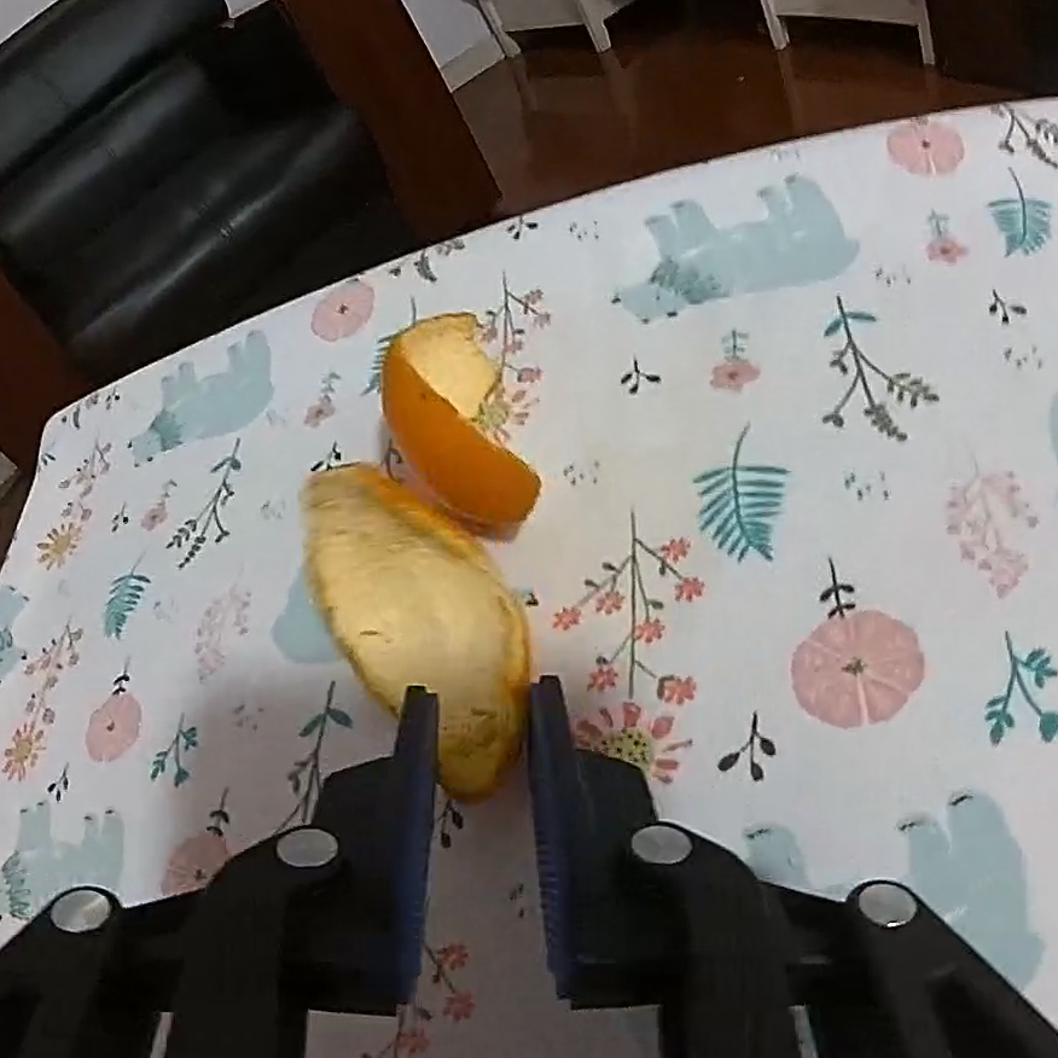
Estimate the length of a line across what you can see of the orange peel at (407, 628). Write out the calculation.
Real size: about 3.1 cm
Edge pixels: (354, 667), (493, 567)
Size in the image = sqrt((493 - 354)^2 + (667 - 567)^2) = 171 px
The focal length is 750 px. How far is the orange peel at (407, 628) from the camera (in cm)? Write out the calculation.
Depth = focal length * real size / size in the image = 750 * 3.1 / 171 = 13.6 cm
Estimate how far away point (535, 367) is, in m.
0.184
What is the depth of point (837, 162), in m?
0.170
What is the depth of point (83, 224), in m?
1.158
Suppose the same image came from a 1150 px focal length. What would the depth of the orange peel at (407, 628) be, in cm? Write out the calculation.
Depth = focal length * real size / size in the image = 1150 * 3.1 / 171 = 20.8 cm
